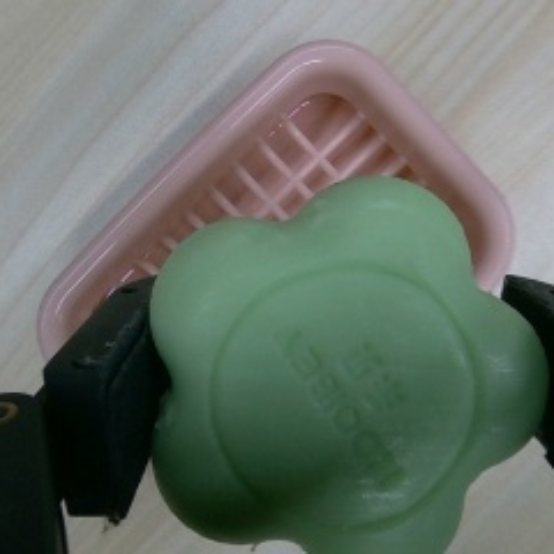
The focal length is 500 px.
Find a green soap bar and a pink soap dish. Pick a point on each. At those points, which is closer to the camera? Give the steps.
Green soap bar: pixel (358, 372), depth ≈ 7.1 cm
Pink soap dish: pixel (324, 123), depth ≈ 15.6 cm
Comparison: 7.1 < 15.6
Closer: green soap bar
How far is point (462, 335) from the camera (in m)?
0.072
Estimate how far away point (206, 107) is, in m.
0.162
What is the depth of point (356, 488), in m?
0.072
